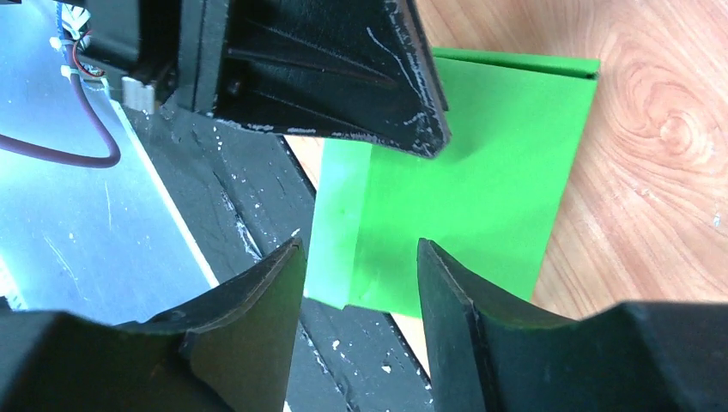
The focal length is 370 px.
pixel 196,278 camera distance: 29.8 centimetres
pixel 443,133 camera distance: 12.6 centimetres
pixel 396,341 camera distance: 22.8 centimetres
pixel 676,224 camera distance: 15.4 centimetres
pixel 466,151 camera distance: 15.2 centimetres
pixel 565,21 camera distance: 15.9 centimetres
